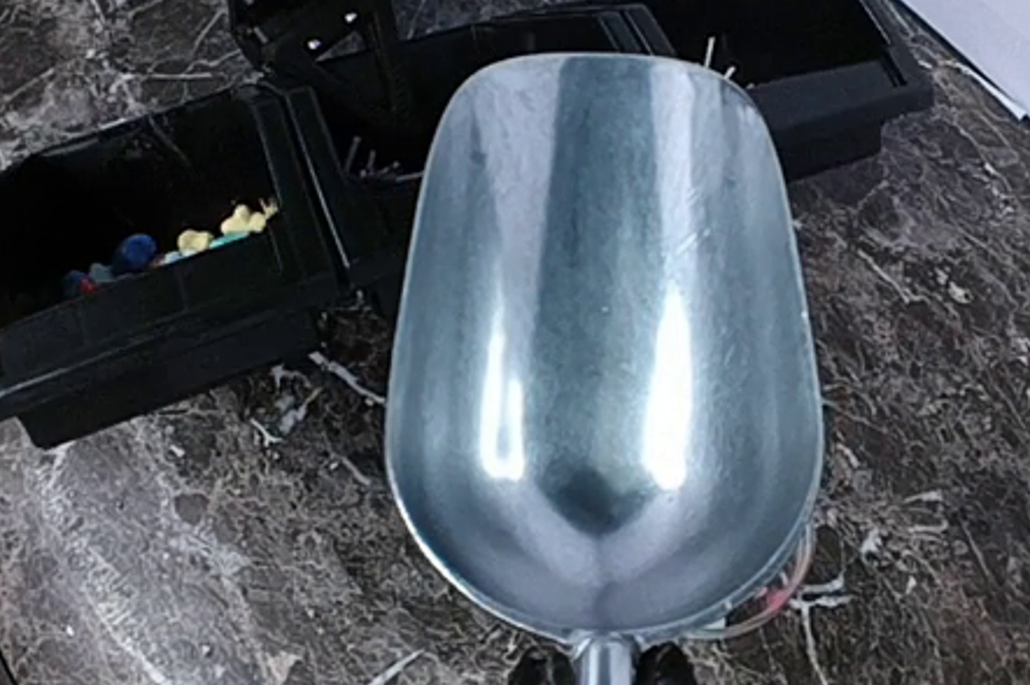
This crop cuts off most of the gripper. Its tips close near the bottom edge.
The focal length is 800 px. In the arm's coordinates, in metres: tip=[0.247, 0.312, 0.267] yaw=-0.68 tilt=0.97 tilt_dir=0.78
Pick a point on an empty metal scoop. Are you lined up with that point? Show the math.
Empty metal scoop: pixel (609, 329)
Spot straight below the gripper: (600, 679)
Gap right in the picture ≈ 0.002 m
Gap up in the picture ≈ 0.049 m
Picture right, in the arm's axes = (cos(yaw), sin(yaw)) = (cos(-0.68), sin(-0.68)) = (0.778, -0.629)
Picture up, in the arm's axes = (-sin(yaw), cos(yaw)) = (0.629, 0.778)
Move = gap right × picture right + gap up × picture up = 0.002 × (0.778, -0.629) + 0.049 × (0.629, 0.778) = (0.032, 0.037) m
Target = tip + move = (0.247, 0.312) + (0.032, 0.037) = (0.279, 0.349) m
Length of the move = √(0.032² + 0.037²) = 0.049 m
Lined up (within 0.02 m)? 0.049 ≥ 0.02, so no
